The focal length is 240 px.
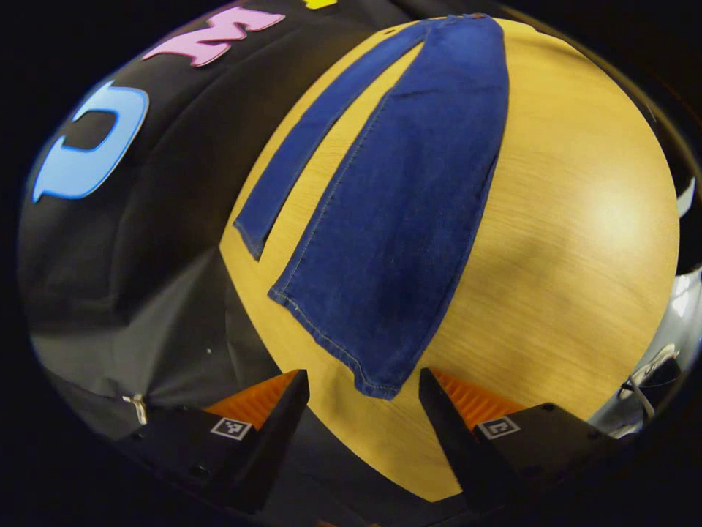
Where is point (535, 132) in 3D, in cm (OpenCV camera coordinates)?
(12.9, -10.8, 10.1)

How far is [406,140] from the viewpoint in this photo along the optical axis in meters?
0.182

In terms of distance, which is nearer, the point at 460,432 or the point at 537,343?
the point at 460,432

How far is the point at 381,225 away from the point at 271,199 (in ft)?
0.762

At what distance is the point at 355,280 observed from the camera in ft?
0.627

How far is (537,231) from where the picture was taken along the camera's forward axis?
0.102 meters

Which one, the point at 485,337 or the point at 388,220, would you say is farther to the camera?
the point at 388,220

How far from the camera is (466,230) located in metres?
0.132

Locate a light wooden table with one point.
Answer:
(577, 219)

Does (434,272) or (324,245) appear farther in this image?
(324,245)

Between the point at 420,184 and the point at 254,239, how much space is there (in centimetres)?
28.3

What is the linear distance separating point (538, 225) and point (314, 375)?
228 mm

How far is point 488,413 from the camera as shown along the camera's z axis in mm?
68

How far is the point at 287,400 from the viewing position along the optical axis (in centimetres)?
9.6

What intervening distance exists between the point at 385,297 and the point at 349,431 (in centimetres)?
14.5

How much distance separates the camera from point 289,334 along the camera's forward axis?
0.786 ft

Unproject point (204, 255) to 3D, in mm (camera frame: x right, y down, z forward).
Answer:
(-375, -24, 514)

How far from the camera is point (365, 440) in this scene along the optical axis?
14.5cm
